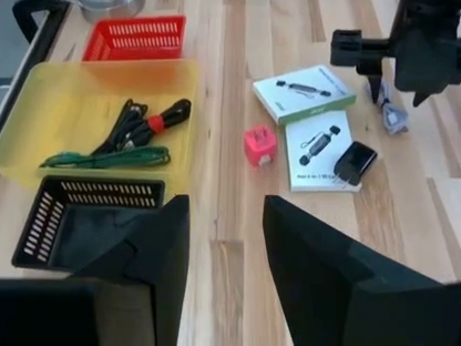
Question: State whether the black charger appears left or right of the gripper.
A. right
B. left
Answer: A.

Question: How far off is the pink-red plug cube from the hand's fingertips?
A. 0.35 meters
B. 0.17 meters
C. 0.08 meters
Answer: A.

Question: Along the gripper's forward direction, how far do the fingertips have left to the black charger?
A. 0.48 meters
B. 0.10 meters
C. 0.17 meters
D. 0.29 meters
Answer: D.

